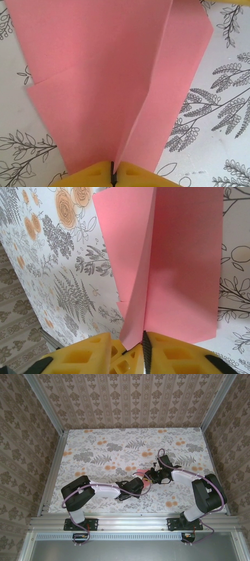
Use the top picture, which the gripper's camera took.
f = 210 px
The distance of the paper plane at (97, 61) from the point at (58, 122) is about 3.4 cm.
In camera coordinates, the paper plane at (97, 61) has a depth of 10.0 cm.
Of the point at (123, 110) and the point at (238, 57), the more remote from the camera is the point at (238, 57).
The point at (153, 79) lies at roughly 10.6 cm from the camera.
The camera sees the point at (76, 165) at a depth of 9.3 cm.
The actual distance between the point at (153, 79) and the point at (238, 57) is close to 5.2 cm.
